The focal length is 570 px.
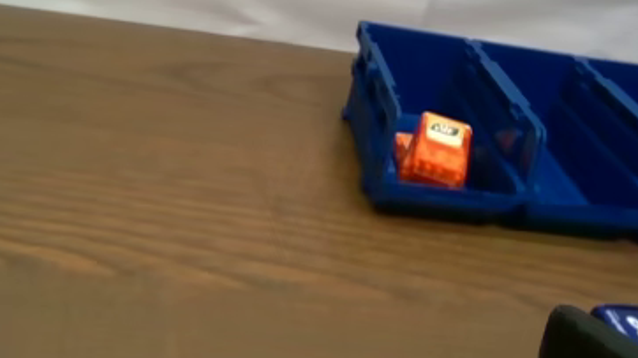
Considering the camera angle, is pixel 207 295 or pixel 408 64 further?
pixel 408 64

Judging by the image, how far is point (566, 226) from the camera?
429 mm

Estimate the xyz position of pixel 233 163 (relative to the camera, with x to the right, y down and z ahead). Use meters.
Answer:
(-0.064, -0.012, 0.419)

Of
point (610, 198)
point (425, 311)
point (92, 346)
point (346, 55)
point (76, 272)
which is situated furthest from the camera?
point (346, 55)

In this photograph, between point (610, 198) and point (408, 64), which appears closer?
point (610, 198)

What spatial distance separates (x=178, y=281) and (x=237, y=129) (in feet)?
0.552

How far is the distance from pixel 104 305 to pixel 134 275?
0.082 ft

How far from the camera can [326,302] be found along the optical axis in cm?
33.3

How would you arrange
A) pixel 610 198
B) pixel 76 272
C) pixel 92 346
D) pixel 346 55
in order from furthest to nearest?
1. pixel 346 55
2. pixel 610 198
3. pixel 76 272
4. pixel 92 346

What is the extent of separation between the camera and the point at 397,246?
1.267ft

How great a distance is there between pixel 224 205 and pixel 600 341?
31.0 centimetres

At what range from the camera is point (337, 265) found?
0.358m

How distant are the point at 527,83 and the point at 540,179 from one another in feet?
0.302

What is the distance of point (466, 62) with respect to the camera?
1.584 ft

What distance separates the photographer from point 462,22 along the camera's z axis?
616 mm

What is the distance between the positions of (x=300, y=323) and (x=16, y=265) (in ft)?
0.517

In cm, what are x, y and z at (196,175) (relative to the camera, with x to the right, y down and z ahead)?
(-8.7, -0.3, 39.8)

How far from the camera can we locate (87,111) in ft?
1.404

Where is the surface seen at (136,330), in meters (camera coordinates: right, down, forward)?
(-0.093, 0.077, 0.288)

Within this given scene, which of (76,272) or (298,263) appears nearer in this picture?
(76,272)

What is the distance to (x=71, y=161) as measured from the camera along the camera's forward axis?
1.243 feet

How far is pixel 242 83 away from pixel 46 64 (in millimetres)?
175

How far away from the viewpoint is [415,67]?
50.3 centimetres
